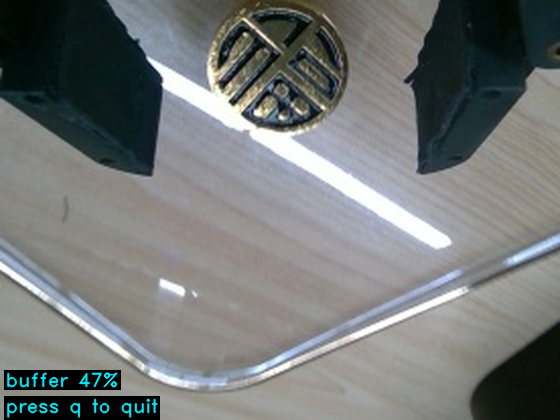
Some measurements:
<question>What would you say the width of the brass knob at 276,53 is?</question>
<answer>My estimate is 32 millimetres.</answer>
